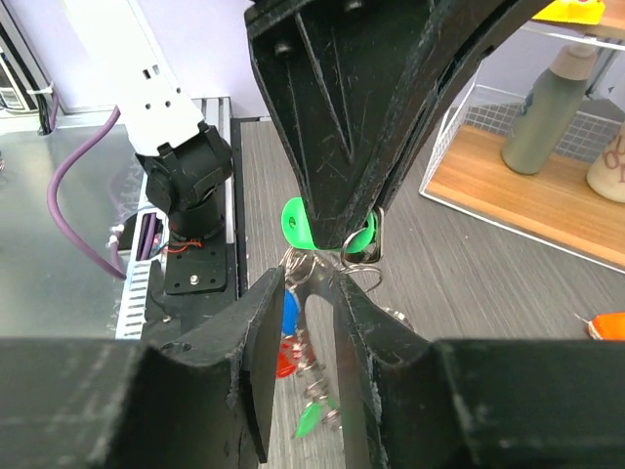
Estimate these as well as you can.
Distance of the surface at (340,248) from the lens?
14.3 cm
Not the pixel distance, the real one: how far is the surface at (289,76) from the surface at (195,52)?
58.3 cm
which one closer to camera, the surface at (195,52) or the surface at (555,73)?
the surface at (555,73)
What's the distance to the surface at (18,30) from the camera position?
55.1 cm
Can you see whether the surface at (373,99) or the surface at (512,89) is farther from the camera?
the surface at (512,89)
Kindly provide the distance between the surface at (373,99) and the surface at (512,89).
75.5 cm
